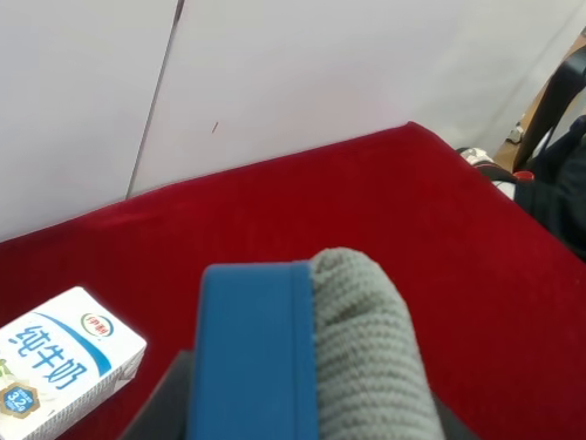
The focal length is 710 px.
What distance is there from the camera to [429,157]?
84.3 centimetres

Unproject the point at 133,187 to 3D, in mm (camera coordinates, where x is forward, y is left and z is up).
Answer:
(605, 136, 28)

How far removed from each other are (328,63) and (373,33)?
6.0cm

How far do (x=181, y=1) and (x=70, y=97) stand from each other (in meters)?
0.10

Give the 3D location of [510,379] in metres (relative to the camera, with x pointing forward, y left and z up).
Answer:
(0.612, -0.183, -0.135)

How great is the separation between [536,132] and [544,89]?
84 millimetres

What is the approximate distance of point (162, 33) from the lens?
514 mm

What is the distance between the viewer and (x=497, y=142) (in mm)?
1251

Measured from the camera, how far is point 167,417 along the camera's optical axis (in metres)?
0.09

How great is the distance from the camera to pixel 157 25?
1.662 ft

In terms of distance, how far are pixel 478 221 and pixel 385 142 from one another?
0.14 metres

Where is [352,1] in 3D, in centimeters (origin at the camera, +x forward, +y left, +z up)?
(65.8, -5.3, 19.8)

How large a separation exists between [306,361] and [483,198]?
764 millimetres

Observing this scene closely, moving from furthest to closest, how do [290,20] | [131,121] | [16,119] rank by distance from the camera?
[290,20] → [131,121] → [16,119]

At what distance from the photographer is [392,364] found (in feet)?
0.28

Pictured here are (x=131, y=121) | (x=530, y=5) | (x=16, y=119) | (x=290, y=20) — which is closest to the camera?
(x=16, y=119)

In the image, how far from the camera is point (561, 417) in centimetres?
60.2

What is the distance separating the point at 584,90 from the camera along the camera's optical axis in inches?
55.43

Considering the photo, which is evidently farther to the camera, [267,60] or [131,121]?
[267,60]

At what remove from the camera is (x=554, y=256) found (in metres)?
0.78

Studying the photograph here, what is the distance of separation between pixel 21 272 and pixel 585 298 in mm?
547

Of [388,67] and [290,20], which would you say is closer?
[290,20]

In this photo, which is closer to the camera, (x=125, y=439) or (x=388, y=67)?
(x=125, y=439)
